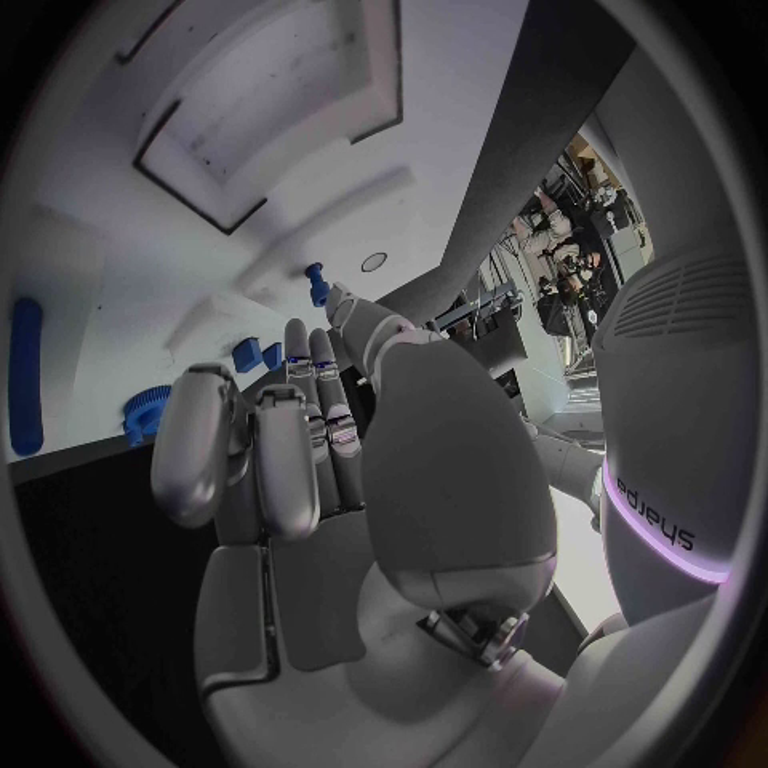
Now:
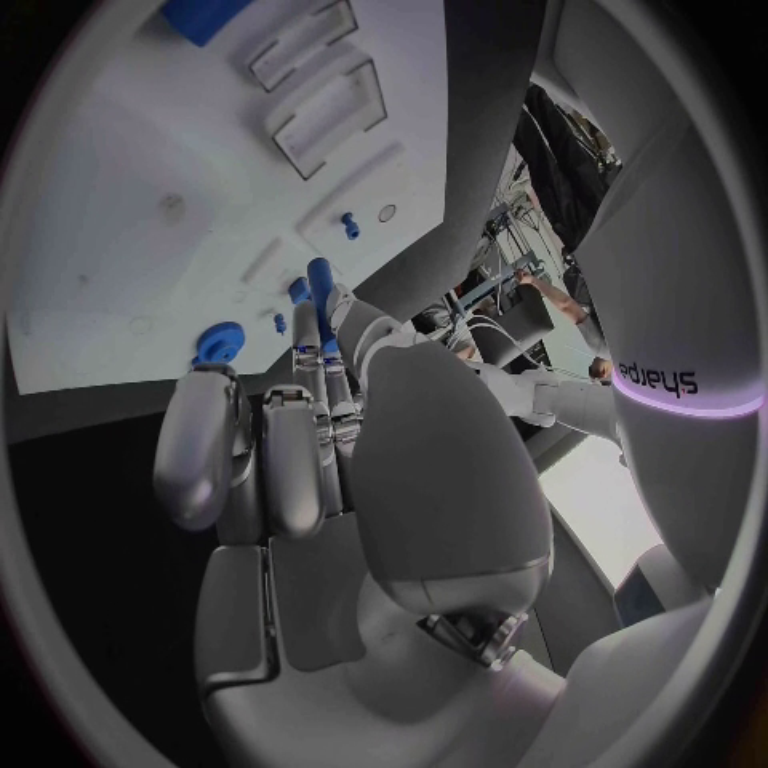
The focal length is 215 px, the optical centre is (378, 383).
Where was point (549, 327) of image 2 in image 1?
[522, 356]
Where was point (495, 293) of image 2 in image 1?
[472, 317]
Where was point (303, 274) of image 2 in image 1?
[253, 333]
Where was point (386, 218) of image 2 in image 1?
[372, 267]
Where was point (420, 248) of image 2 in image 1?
[406, 290]
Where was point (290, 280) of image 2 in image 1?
[235, 342]
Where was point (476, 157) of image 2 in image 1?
[495, 200]
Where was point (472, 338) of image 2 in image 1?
hidden
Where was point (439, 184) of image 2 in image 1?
[445, 227]
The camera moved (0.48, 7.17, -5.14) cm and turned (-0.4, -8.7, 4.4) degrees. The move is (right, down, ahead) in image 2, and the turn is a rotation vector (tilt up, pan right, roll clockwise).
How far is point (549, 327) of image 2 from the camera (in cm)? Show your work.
Same point in image 1: (522, 356)
Lens distortion: too large to triangulate
Depth by eye ≈ 114.4 cm
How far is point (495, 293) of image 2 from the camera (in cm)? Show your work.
Same point in image 1: (472, 317)
Lens distortion: too large to triangulate
Depth by eye ≈ 129.2 cm
